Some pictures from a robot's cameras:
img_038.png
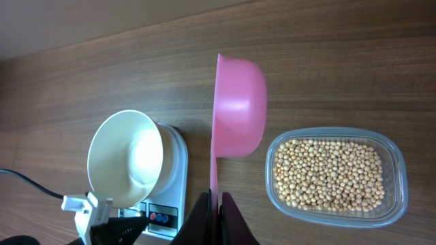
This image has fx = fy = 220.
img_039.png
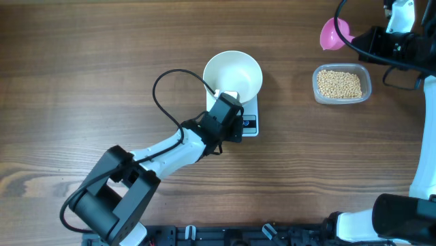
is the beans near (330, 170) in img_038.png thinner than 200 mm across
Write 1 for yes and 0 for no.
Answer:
1
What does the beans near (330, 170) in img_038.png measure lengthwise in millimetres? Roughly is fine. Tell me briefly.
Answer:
I'd guess 142 mm.
